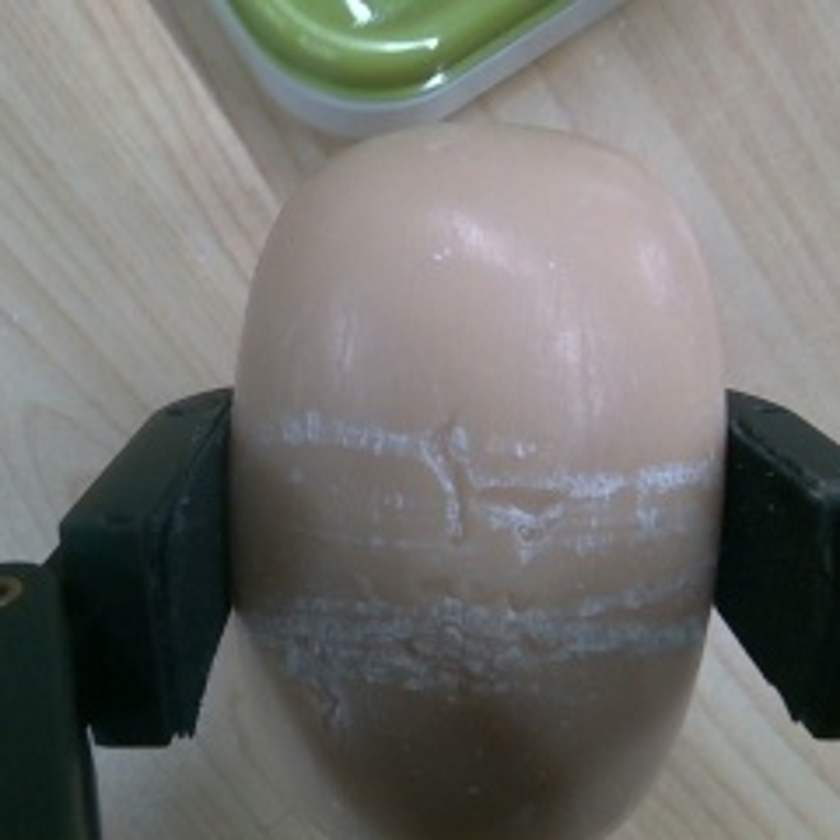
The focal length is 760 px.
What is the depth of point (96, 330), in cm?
13.9
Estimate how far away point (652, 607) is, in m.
0.080
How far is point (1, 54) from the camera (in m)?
0.135
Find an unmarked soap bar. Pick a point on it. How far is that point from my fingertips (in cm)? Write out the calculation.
Where the fingertips would meet: pixel (482, 463), depth ~ 11.2 cm
Unmarked soap bar: pixel (477, 470), depth ~ 7.5 cm
Forward = object depth - fingertip depth = 7.5 - 11.2 = -3.7 cm
Right of the fingertips ~ -0.3 cm
Down from the fingertips ~ -0.1 cm
Total distance = sqrt(forward**2 + right**2 + down**2) = sqrt((-3.7)**2 + (-0.3)**2 + (-0.1)**2) = 3.7 cm
